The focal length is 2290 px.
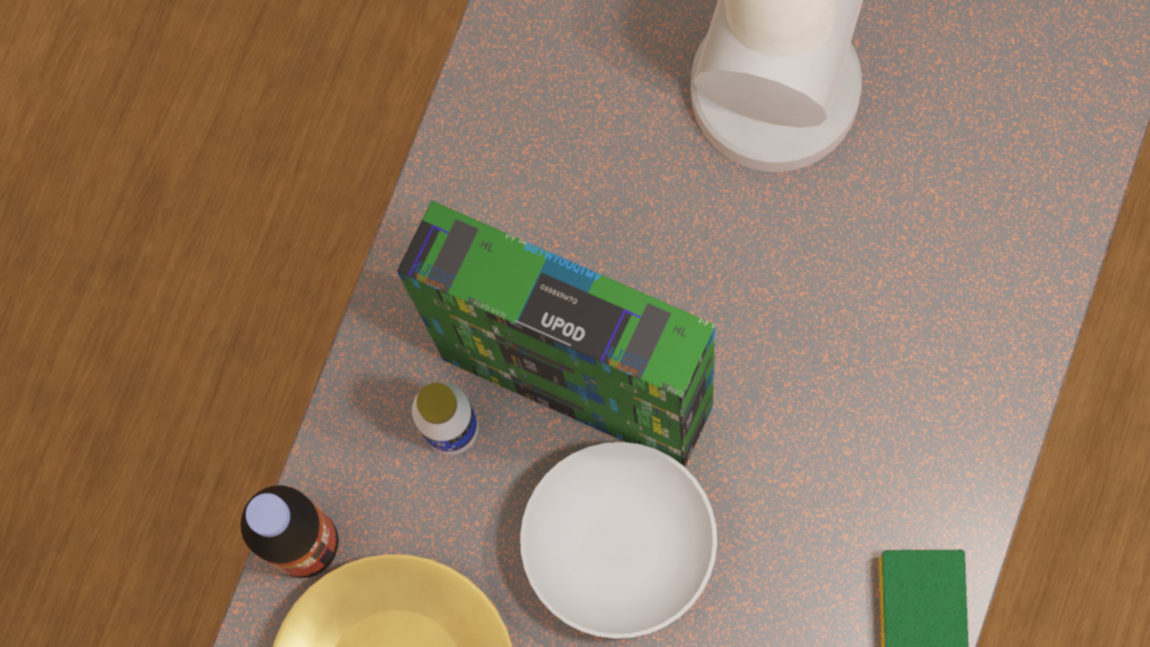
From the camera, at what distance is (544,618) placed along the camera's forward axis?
1.80 m

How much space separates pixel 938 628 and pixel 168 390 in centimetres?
133.7

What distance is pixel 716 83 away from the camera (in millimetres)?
1732

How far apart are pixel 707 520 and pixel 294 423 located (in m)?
1.13

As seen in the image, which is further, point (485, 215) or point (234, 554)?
point (234, 554)

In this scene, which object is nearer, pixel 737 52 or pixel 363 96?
pixel 737 52

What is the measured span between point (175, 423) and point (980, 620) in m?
1.31

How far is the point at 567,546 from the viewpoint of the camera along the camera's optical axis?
5.942ft

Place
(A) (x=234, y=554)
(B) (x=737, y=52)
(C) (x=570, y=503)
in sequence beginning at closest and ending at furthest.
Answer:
(B) (x=737, y=52) < (C) (x=570, y=503) < (A) (x=234, y=554)

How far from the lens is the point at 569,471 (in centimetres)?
179.6

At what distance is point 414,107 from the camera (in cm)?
289.2

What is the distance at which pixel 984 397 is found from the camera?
1826 mm

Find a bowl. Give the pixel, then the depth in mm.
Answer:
[618, 540], 1812 mm

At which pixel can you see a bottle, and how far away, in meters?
(289,531), 1.696 meters

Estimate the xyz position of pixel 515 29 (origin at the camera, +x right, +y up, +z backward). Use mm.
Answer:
(-50, 246, -1917)

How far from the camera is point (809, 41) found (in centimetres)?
167.5

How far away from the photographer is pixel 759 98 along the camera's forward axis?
1.74m

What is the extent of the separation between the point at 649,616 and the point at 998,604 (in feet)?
3.42

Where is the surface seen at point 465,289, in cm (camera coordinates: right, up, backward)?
(-7.4, 2.3, -156.3)
